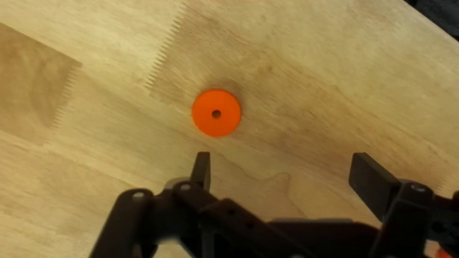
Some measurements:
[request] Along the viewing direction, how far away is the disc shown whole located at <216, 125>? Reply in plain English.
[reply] Maybe 197 mm.
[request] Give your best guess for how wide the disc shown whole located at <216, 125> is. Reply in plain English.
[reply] Just about 36 mm.
